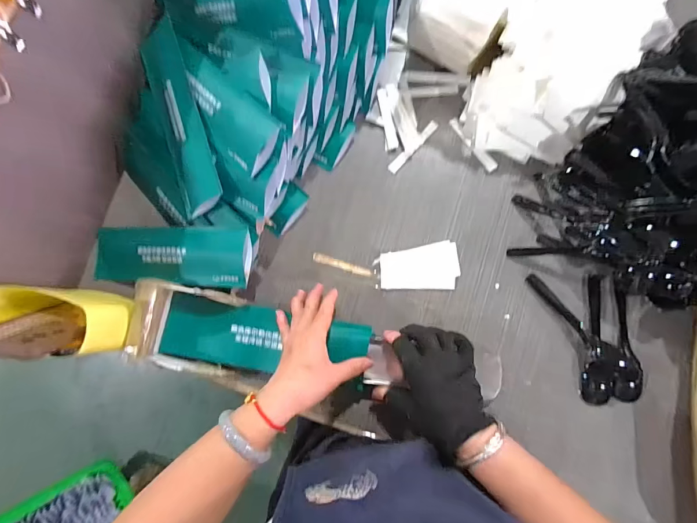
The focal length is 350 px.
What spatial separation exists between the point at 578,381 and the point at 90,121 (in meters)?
0.723

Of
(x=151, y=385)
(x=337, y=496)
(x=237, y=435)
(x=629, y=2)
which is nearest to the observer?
(x=337, y=496)

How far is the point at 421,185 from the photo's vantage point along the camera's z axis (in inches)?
18.96

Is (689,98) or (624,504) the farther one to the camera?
(624,504)

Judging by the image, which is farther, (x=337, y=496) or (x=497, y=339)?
(x=497, y=339)

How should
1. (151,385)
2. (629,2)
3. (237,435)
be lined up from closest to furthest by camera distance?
(237,435)
(629,2)
(151,385)

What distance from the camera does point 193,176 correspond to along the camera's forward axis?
465 millimetres

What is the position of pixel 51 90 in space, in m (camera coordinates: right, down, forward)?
(-0.359, -0.207, 0.421)

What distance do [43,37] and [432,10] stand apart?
44.8 centimetres

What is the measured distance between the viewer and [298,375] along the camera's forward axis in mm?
376

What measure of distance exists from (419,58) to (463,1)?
0.109 metres

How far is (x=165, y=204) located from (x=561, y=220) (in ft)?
1.788

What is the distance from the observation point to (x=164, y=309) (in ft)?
1.539

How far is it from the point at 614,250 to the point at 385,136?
12.49 inches

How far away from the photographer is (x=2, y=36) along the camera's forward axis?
0.360m

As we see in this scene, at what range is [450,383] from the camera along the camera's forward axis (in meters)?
0.369

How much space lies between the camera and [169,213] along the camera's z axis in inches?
19.61

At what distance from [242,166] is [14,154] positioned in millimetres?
268

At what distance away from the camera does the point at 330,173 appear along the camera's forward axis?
50.0 cm

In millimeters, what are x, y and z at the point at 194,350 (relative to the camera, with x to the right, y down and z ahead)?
(-208, 120, 470)

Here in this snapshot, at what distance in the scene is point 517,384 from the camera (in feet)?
1.427

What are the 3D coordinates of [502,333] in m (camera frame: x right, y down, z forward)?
(0.197, 0.092, 0.446)

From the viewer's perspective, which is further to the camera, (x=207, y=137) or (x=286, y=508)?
(x=207, y=137)
